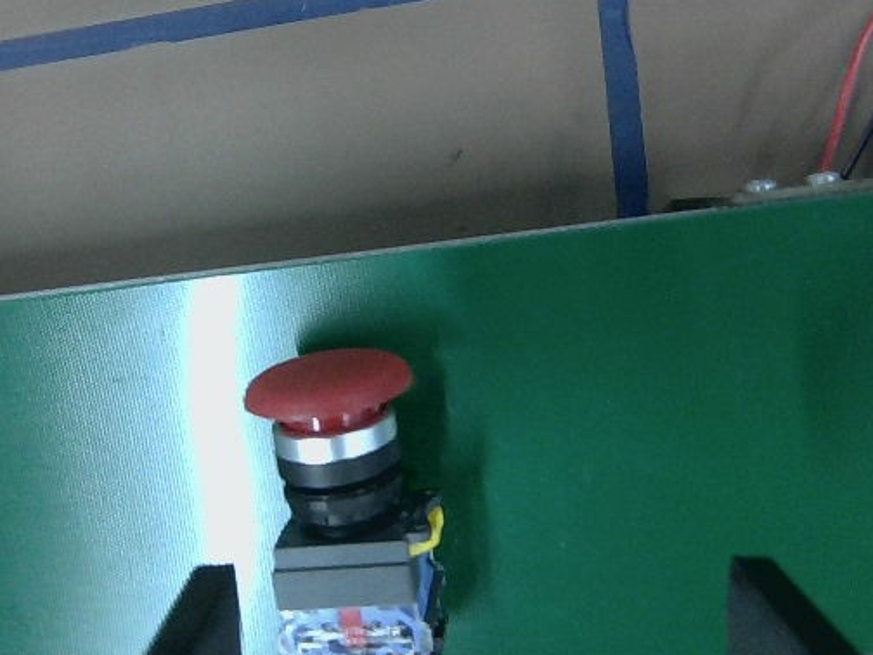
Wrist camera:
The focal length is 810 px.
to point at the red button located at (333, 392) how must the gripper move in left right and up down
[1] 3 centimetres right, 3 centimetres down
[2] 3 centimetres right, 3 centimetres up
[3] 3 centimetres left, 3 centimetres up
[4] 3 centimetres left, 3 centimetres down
3
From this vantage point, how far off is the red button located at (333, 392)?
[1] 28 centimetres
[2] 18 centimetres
2
